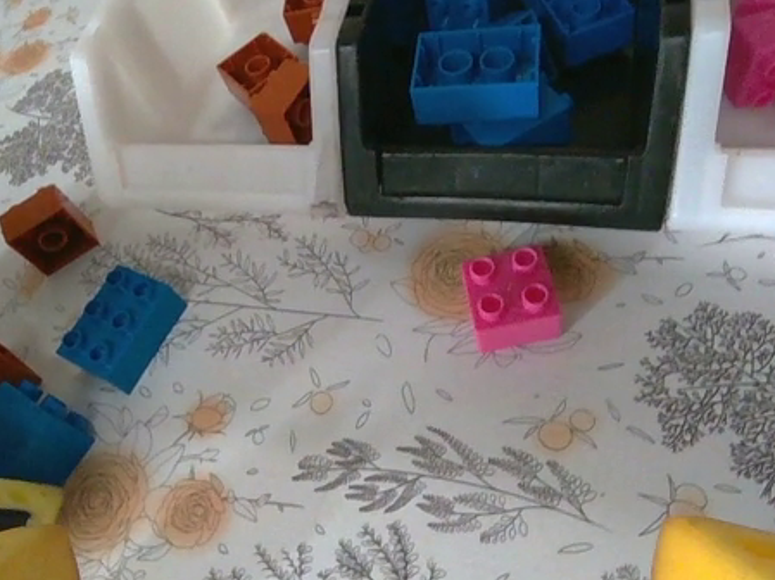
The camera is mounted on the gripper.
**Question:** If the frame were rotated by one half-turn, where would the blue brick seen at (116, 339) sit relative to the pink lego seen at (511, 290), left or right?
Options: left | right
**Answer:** right

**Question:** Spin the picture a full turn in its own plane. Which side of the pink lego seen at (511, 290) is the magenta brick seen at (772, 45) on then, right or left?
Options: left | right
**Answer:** right

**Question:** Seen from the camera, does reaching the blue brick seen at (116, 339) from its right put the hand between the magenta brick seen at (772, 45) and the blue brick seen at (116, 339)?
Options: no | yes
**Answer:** yes

